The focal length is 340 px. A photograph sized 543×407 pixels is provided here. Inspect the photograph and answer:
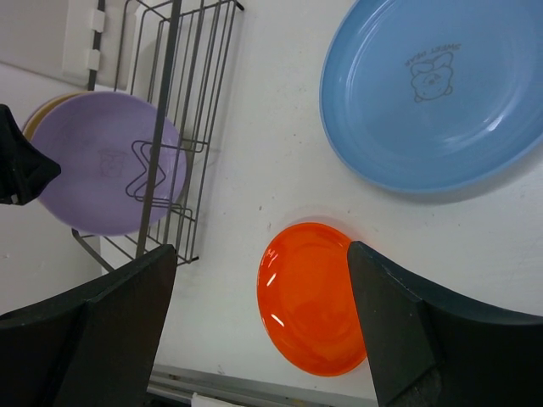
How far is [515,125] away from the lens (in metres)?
0.234

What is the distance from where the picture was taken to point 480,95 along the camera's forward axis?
251 mm

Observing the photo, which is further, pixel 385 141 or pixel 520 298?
pixel 385 141

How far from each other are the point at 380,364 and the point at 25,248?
2.776ft

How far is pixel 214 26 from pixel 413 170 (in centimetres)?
36.2

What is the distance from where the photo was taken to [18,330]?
0.194 ft

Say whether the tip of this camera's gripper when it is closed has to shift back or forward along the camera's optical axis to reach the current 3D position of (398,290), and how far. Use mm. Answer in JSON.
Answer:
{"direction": "back", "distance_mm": 60}

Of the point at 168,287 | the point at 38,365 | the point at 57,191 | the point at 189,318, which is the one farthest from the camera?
the point at 189,318

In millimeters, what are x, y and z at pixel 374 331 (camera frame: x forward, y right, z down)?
(111, 34, 42)

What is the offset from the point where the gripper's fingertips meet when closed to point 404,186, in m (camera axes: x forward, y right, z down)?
(0.129, 0.114, -0.035)

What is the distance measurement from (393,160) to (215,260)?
280 mm

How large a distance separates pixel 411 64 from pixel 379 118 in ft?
0.168

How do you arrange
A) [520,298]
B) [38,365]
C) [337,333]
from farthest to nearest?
[337,333], [520,298], [38,365]

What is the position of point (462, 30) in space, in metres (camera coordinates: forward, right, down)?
(0.261, 0.150, -0.139)

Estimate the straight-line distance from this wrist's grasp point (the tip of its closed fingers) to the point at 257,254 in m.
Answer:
0.267

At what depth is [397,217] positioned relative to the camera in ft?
0.969

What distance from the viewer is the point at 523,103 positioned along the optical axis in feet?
0.760

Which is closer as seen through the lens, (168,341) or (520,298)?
(520,298)

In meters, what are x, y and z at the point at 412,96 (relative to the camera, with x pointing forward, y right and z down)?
(0.286, 0.120, -0.094)

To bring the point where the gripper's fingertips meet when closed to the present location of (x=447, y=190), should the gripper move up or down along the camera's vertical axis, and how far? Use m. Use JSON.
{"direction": "up", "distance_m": 0.031}

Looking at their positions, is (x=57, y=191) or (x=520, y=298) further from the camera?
(x=57, y=191)

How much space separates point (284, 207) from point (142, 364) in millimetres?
287

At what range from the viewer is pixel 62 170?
0.423m

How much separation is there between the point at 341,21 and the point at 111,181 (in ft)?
1.169

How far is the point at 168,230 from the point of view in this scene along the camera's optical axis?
1.789ft

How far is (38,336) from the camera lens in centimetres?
6.3

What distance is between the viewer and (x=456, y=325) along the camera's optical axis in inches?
2.40
